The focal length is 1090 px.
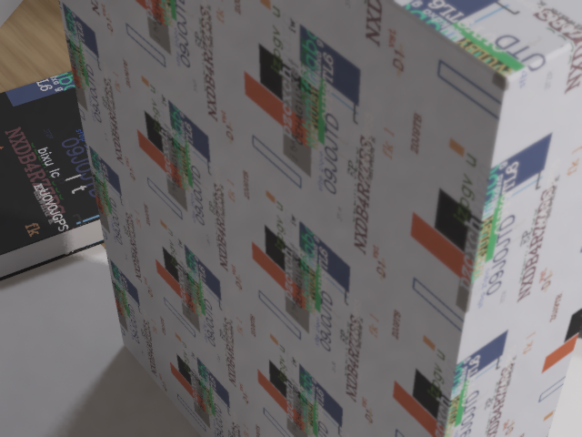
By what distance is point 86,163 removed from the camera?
58.2 centimetres

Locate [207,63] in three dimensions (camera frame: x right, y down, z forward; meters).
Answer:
(-0.023, -0.044, 0.305)

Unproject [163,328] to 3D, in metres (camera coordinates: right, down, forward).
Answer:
(-0.054, 0.046, 0.456)

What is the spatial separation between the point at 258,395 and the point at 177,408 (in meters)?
0.107

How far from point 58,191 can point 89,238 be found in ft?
0.100

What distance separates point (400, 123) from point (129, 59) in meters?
0.138

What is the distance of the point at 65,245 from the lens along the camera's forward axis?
21.91 inches

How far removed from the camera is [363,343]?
306mm

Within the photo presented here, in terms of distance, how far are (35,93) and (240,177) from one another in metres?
0.333

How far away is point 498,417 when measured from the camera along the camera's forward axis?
1.019ft

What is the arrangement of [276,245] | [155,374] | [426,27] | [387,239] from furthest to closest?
[155,374] → [276,245] → [387,239] → [426,27]

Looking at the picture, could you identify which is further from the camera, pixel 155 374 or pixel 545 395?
pixel 155 374

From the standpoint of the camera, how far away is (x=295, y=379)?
0.361 m

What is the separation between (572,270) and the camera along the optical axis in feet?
0.921

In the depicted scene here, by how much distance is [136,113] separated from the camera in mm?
367

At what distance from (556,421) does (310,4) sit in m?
0.302

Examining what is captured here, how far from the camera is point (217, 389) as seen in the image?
17.06 inches

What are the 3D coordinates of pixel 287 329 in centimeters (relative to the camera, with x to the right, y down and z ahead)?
(-0.1, 3.5, 34.6)

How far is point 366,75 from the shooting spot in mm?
242

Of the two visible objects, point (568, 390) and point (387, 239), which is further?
point (568, 390)

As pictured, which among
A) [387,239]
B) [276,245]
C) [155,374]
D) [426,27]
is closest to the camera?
[426,27]

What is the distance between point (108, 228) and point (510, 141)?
10.43 inches
